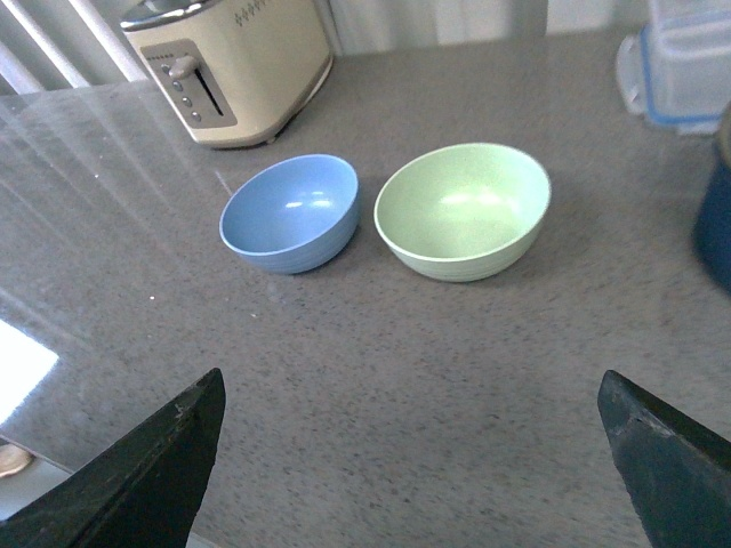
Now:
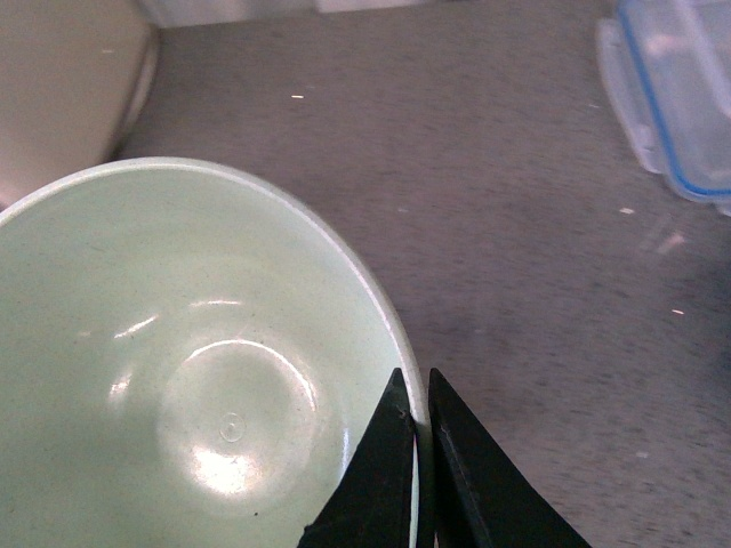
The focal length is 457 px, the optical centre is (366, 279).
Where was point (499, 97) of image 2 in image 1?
[544, 82]
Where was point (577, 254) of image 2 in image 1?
[572, 154]
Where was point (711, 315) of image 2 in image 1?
[655, 182]
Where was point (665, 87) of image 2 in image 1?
[655, 66]
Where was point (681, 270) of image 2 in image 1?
[642, 161]
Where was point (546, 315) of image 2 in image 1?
hidden
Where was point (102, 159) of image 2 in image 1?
[289, 109]
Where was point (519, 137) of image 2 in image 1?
[551, 101]
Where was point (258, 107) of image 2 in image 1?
[387, 91]
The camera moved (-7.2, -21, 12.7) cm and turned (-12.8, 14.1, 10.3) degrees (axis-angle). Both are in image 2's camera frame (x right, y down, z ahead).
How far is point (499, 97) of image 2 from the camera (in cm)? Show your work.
Same point in image 1: (544, 82)
Lens distortion: small
With the camera's turn undone = (544, 82) rotated by (12.8, -14.1, -10.3) degrees = (389, -60)
Shift in y = -60 - 97 = -157 px
Pixels from centre = -60 - 279 = -339 px
Depth = (focal length * move down - pixels from centre * move ahead) / shift = (457 * (-21) - (-339) * 12.7) / (-157) = (-9597 - (-4305.3)) / (-157) = -5291.7 / (-157) = 33.7 cm
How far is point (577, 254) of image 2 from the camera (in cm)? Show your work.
Same point in image 1: (572, 154)
Lens distortion: small
With the camera's turn undone = (572, 154) rotated by (12.8, -14.1, -10.3) degrees = (426, 22)
Shift in y = 22 - 254 = -232 px
Pixels from centre = 22 - 279 = -257 px
Depth = (focal length * move down - pixels from centre * move ahead) / shift = (457 * (-21) - (-257) * 12.7) / (-232) = (-9597 - (-3263.9)) / (-232) = -6333.1 / (-232) = 27.3 cm
